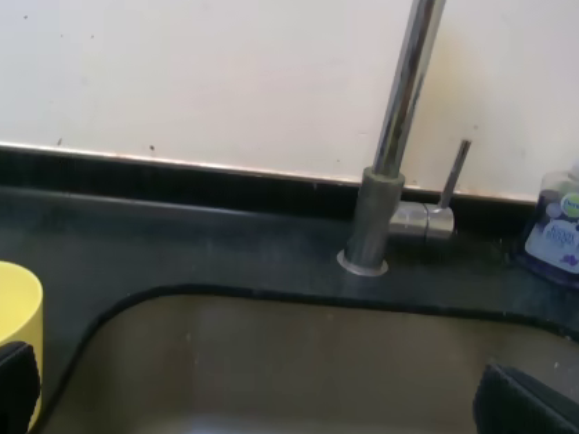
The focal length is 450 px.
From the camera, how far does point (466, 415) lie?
0.431 meters

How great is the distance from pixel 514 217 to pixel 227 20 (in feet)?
1.274

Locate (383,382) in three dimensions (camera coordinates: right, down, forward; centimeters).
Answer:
(8.3, 14.8, 41.0)

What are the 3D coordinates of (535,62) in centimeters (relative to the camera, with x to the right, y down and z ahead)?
(25.4, -16.0, 48.8)

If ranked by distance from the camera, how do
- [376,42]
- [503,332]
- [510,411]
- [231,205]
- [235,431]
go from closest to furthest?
1. [510,411]
2. [235,431]
3. [503,332]
4. [376,42]
5. [231,205]

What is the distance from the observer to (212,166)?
491 millimetres

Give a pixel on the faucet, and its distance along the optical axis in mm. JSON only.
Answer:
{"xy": [397, 147], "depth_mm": 399}

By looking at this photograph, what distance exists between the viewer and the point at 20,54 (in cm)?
42.9

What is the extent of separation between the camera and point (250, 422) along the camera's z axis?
38.3 cm

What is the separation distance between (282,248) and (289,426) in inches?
6.34

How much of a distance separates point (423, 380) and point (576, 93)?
0.349 metres

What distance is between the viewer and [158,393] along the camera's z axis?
365 mm

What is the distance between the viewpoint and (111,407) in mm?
327

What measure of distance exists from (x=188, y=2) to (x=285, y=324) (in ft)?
1.025

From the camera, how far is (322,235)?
0.483 metres

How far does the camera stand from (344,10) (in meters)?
0.441

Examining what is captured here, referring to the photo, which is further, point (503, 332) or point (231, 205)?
point (231, 205)

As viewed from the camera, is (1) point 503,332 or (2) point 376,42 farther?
(2) point 376,42
